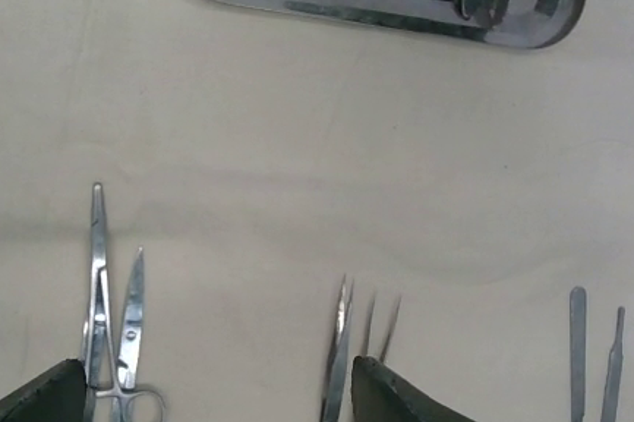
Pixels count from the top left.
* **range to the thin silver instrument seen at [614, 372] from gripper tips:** 35.8 centimeters
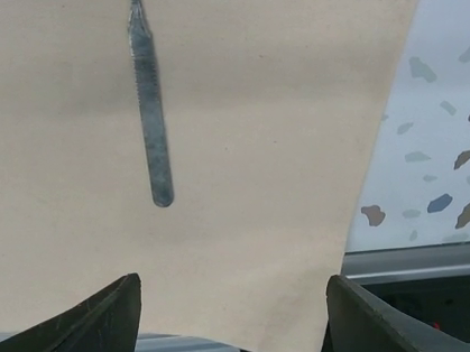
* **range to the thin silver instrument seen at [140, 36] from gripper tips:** 11.6 centimeters
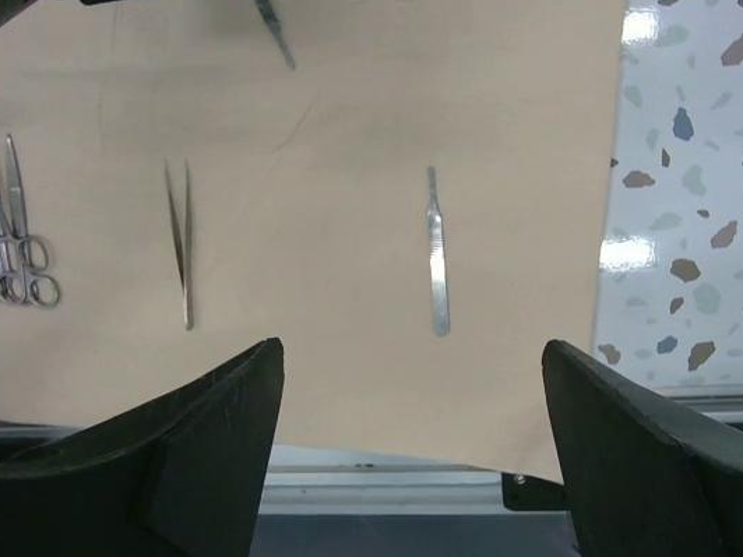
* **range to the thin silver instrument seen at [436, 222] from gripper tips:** 25.2 centimeters
